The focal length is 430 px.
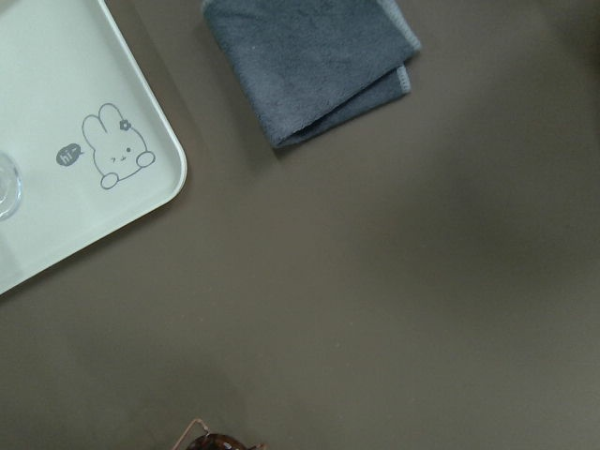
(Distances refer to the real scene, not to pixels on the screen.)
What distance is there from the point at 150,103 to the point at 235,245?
137 millimetres

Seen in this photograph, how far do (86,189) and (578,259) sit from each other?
1.326 ft

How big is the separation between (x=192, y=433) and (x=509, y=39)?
425 mm

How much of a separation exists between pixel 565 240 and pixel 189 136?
0.987 feet

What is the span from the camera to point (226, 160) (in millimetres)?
357

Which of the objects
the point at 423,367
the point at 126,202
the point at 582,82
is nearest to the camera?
the point at 582,82

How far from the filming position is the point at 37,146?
38.9 centimetres

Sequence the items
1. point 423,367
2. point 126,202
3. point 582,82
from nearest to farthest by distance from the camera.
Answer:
point 582,82 < point 423,367 < point 126,202

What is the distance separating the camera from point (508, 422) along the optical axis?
0.35m

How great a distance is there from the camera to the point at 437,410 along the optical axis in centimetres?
35.8

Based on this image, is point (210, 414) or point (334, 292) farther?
point (210, 414)

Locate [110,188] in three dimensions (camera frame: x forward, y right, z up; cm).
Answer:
(38.1, -16.8, 3.1)

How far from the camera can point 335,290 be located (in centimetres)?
35.8

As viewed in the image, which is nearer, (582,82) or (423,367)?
(582,82)

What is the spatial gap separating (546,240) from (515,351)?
9.0cm

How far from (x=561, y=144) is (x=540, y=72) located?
0.05m

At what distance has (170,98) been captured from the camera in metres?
0.36

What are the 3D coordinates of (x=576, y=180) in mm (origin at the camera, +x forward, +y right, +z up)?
(307, 195, 31)

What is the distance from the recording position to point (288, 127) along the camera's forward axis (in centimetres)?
32.4

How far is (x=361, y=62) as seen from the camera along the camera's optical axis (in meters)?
0.31

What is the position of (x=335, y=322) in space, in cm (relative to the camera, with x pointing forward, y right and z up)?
(36.3, 2.8, -8.3)

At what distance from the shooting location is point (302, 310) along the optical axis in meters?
0.37

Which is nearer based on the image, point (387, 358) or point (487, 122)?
point (487, 122)
